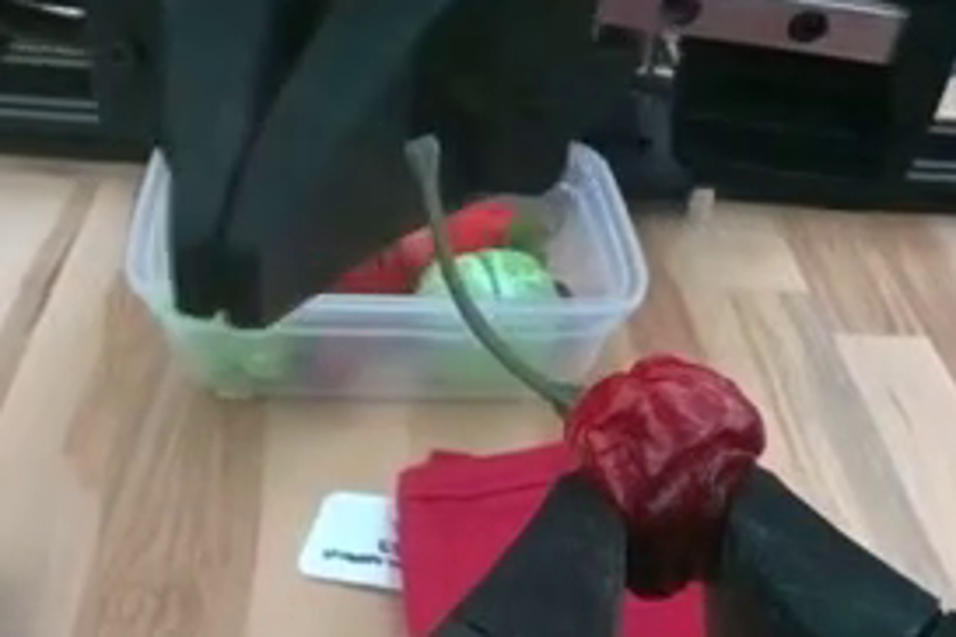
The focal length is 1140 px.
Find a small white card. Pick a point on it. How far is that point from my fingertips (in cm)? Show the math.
Where the fingertips would meet: at (660, 506), depth ≈ 10.9 cm
Small white card: at (358, 540), depth ≈ 34.6 cm
Forward = object depth - fingertip depth = 34.6 - 10.9 = 23.7 cm
Right of the fingertips ≈ -6.9 cm
Down from the fingertips ≈ 5.1 cm
Straight-line distance = sqrt(forward^2 + right^2 + down^2) = sqrt(23.7^2 + (-6.9)^2 + 5.1^2) = 25.2 cm
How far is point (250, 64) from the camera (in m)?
0.127
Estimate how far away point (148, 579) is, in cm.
32.5
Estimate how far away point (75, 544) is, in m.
0.332
